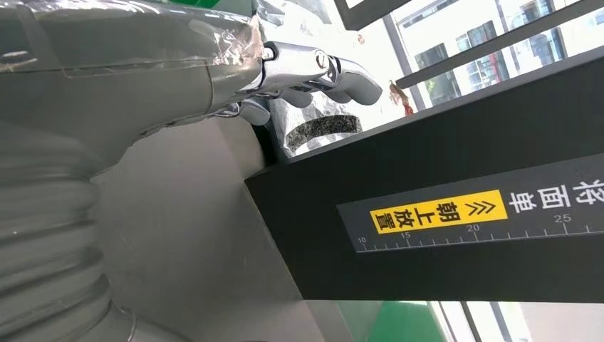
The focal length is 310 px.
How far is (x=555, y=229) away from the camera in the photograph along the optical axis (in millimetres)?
191

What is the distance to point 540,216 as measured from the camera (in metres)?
0.19

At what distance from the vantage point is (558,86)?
16.5 cm

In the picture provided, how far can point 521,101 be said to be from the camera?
176 mm

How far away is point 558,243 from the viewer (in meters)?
0.19

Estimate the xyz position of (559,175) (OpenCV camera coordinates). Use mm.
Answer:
(152, 2, 180)

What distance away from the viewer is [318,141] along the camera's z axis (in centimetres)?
37.3

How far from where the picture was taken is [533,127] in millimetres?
178

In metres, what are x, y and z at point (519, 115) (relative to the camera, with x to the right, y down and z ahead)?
(0.128, -0.034, 0.179)

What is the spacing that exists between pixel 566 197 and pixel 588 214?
0.01 metres

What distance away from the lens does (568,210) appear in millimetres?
184

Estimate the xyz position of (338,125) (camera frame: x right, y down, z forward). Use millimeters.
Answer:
(44, -58, 383)

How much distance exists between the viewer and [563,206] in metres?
0.18
